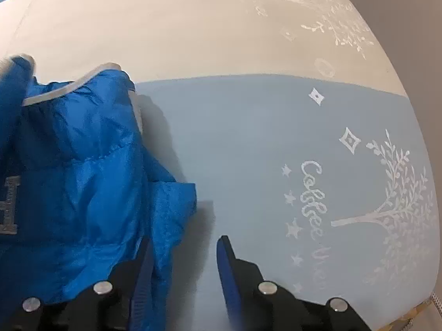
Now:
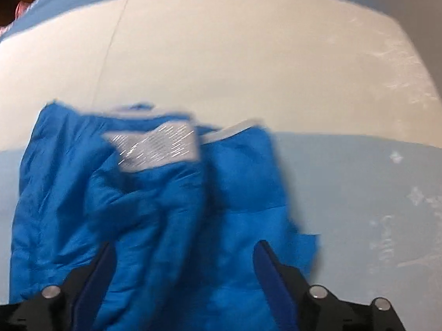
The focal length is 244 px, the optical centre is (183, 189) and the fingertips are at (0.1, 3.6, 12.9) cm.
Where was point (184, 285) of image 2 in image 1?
[30, 244]
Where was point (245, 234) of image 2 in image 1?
[91, 184]
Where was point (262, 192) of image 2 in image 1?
[104, 135]
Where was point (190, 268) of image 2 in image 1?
[37, 226]
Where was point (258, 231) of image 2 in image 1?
[106, 180]
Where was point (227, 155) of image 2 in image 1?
[78, 103]
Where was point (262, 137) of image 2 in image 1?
[108, 78]
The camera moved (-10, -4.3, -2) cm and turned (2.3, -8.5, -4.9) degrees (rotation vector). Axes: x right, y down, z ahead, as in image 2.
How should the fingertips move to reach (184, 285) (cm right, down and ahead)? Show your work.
In image 1: (30, 244)
Lens distortion: too large to triangulate
Depth by eye: about 21.2 cm
Right of the camera: about 0.1 cm
Down from the camera: about 8.9 cm
From the fingertips = (right, down, depth) - fingertips = (0.1, 8.9, 21.2) - (0.1, 3.6, 12.9) = (0.0, 5.3, 8.3) cm
Between the fingers? no
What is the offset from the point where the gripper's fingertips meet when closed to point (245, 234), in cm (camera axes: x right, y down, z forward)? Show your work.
In image 1: (91, 184)
Lens distortion: small
With the camera's turn undone = (91, 184) rotated by (-2.3, 8.5, 4.9) degrees = (131, 188)
Parallax in x = 131 - 245 = -114 px
Pixels from centre = 131 - 183 = -52 px
Depth = (focal length * move right - pixels from centre * move ahead) / parallax = (244 * (-10) - (-52) * (-2)) / (-114) = (-2440 - 104) / (-114) = -2544 / (-114) = 22.3 cm
Right of the camera: about 5.9 cm
Down from the camera: about 4.3 cm
From the fingertips = (right, down, depth) - fingertips = (5.9, 4.3, 22.3) - (0.1, 3.6, 12.9) = (5.8, 0.7, 9.4) cm
Between the fingers? no
